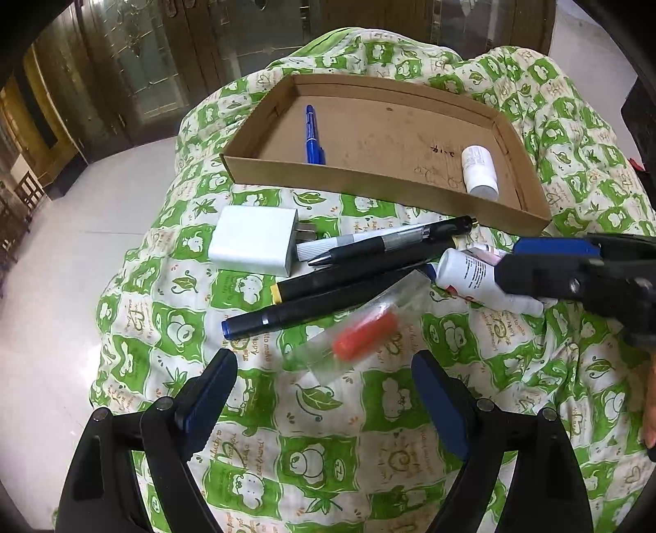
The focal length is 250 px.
### What is the depth value of pixel (139, 329)?
5.8 in

### Estimate depth: pixel (260, 108).
8.7 in

### Quick check: how far is pixel (309, 142) from pixel (260, 108)?
3.0 in

### I wonder if pixel (435, 294) is further away from the camera than pixel (296, 120). Yes or no?
No

### Tell me the distance from the camera to pixel (350, 459).
4.6 in

### Of the two, pixel (194, 274) and pixel (309, 142), which is closest to the camera?
Pixel (194, 274)

### Taking depth into account, what's the distance between pixel (139, 329) and pixel (435, 294)?
8.6 in

